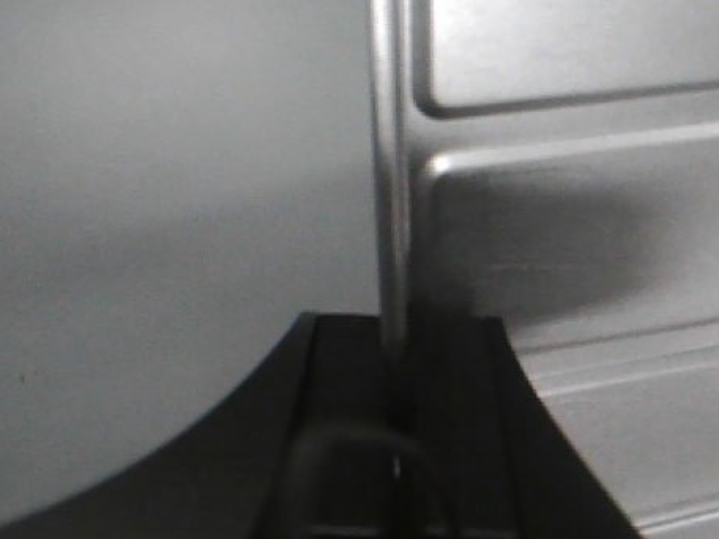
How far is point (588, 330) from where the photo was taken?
0.138m

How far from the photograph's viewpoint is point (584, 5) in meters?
0.111

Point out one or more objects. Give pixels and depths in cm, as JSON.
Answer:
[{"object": "silver tray", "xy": [653, 224], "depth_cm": 12.7}]

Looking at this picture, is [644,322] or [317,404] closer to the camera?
[317,404]

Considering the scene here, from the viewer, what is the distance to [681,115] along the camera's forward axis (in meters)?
0.122

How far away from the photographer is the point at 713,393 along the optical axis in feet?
0.493

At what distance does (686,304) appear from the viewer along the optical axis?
13.8cm

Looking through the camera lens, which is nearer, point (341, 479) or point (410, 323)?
point (341, 479)

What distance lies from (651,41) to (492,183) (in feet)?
0.105

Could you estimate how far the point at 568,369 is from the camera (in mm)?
143

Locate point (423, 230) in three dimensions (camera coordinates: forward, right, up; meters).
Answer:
(0.121, 0.010, 0.006)

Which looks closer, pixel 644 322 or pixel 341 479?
pixel 341 479

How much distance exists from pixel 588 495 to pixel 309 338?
0.046 meters

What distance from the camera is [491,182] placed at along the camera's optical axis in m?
0.120

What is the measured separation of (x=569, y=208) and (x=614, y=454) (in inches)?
2.24

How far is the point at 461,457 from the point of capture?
8.5 cm

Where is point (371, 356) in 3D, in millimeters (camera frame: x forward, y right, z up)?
(110, 2, -12)

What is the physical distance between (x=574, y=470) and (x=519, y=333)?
0.175ft
